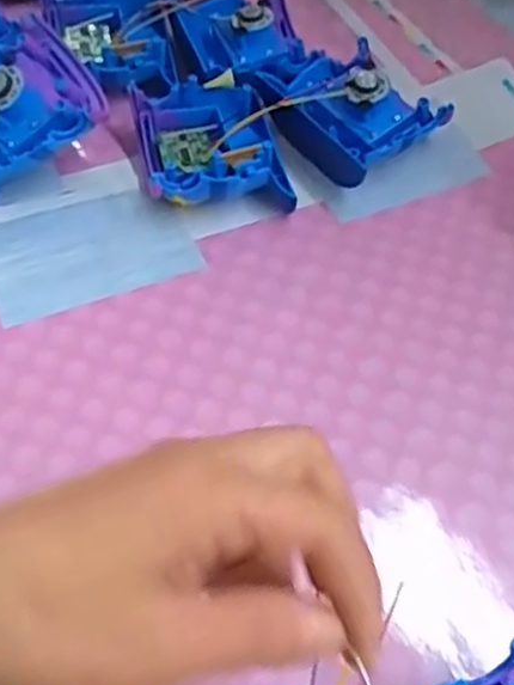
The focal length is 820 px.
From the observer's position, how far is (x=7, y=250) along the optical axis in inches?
17.00

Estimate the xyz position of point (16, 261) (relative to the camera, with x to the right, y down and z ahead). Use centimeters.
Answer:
(-12.5, -4.2, 42.9)

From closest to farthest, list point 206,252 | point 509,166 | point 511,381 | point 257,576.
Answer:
point 257,576 → point 511,381 → point 206,252 → point 509,166

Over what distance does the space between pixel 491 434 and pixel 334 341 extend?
90 millimetres

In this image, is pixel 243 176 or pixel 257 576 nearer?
pixel 257 576

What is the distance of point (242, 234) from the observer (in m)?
0.456

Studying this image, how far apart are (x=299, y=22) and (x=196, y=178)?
0.667 feet

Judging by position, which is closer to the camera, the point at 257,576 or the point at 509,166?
the point at 257,576

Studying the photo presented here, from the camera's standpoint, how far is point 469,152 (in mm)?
500

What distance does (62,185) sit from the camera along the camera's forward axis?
46.2 centimetres

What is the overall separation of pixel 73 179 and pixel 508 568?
308 mm

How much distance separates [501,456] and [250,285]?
0.507 ft

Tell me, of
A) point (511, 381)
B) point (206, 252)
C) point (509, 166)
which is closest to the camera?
point (511, 381)

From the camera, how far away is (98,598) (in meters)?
0.204

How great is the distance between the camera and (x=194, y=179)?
430 mm

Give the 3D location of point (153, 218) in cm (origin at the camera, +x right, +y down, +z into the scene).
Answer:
(-5.7, -6.9, 45.2)

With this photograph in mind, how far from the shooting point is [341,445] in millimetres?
379

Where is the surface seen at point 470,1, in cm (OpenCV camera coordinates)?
(16.1, -25.7, 59.9)

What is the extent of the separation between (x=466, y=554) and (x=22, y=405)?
0.689 ft

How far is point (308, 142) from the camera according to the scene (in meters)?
0.461

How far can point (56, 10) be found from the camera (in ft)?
1.674

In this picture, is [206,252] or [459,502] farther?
[206,252]

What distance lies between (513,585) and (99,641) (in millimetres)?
206
